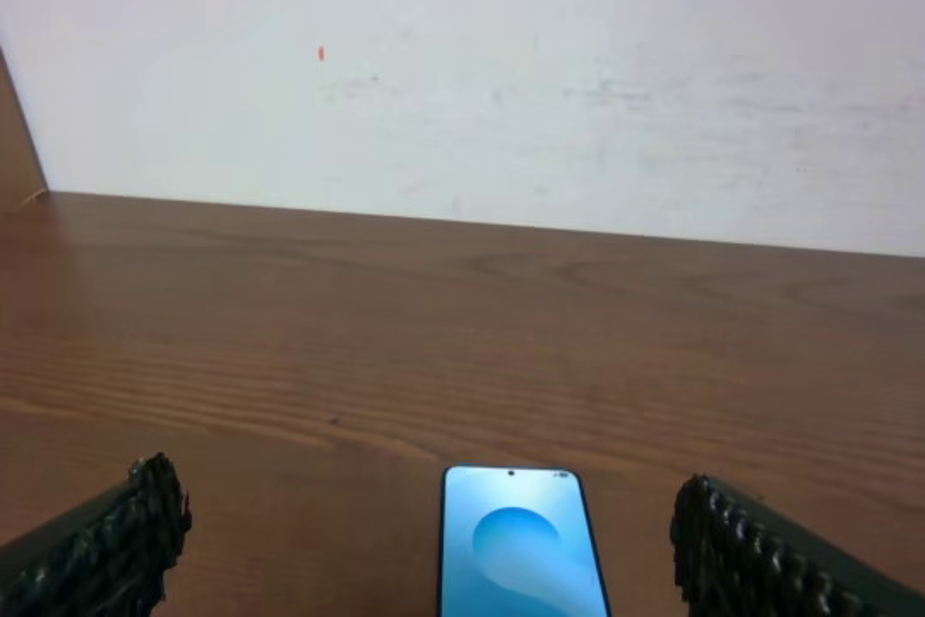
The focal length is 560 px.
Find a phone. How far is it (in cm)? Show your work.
Pixel: (518, 545)
Endpoints: (441, 541), (593, 541)
Apparent span = 593 - 441 = 152 px
Physical span ≈ 7.3 cm
Distance = focal length * physical span / apparent span = 560 * 7.3 / 152 = 26.9 cm
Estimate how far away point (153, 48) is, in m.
0.570
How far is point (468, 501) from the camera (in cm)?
28.7
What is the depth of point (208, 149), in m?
0.616
